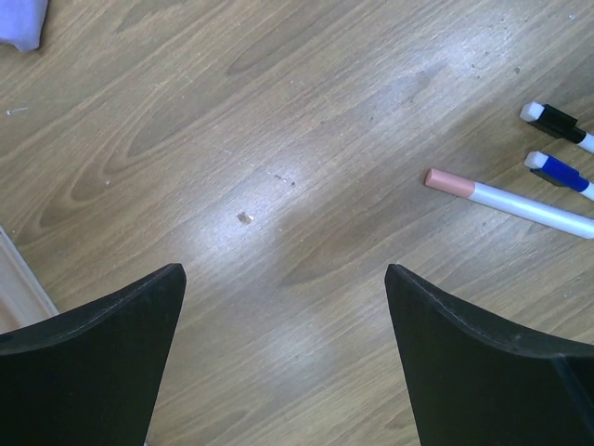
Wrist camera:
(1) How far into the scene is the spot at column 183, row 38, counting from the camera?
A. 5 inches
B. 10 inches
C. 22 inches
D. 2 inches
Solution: B
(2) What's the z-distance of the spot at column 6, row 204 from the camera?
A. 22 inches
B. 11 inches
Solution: B
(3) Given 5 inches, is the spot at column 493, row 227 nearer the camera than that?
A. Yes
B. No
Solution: B
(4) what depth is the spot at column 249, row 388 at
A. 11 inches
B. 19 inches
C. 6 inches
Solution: A
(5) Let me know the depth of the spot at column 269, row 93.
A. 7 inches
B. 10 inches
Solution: B
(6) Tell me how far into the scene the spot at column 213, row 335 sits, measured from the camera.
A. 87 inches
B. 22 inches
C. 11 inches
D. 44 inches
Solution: C
